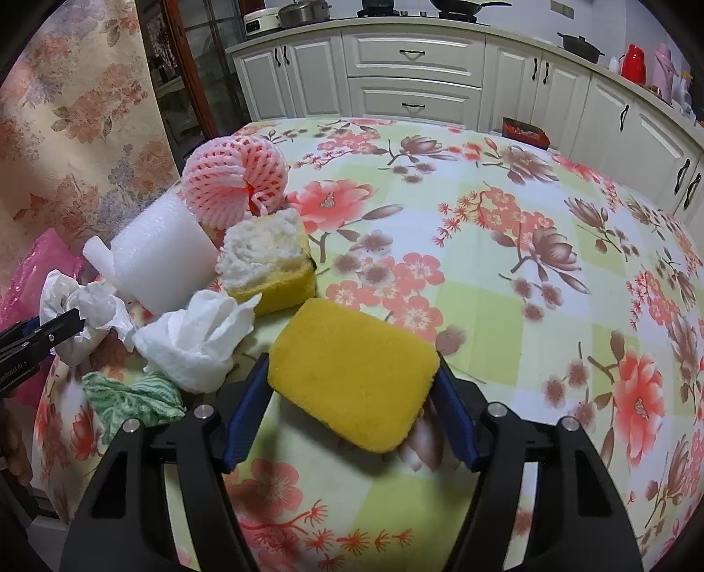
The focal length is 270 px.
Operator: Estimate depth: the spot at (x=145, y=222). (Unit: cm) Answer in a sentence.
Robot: The spot at (x=145, y=222) lies at roughly 13.8 centimetres from the camera.
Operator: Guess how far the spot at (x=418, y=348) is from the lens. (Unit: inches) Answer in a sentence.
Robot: From the viewpoint of this photo, the spot at (x=418, y=348) is 4.1 inches away.
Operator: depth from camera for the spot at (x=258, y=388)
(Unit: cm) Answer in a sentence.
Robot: From the lens, the spot at (x=258, y=388) is about 9.5 centimetres away.
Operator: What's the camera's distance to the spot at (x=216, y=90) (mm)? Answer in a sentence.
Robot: Relative to the camera, the spot at (x=216, y=90) sits at a depth of 1386 millimetres.
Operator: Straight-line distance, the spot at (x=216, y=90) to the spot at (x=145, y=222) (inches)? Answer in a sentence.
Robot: Between the spot at (x=216, y=90) and the spot at (x=145, y=222), the distance is 80.5 inches.
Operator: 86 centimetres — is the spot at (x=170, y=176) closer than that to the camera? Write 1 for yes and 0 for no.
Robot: 1
